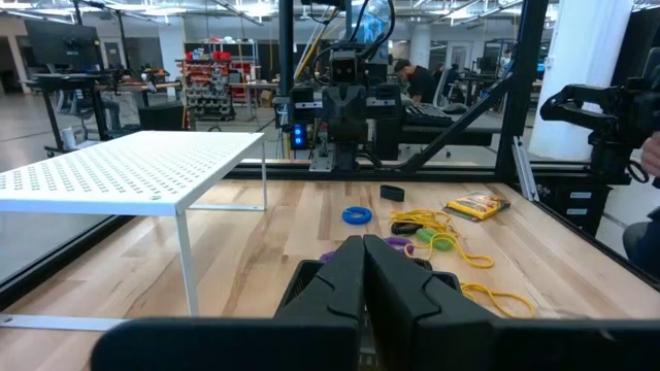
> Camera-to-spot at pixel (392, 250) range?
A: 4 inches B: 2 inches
A
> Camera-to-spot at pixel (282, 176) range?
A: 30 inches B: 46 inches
A
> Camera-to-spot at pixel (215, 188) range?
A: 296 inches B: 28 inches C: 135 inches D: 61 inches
B
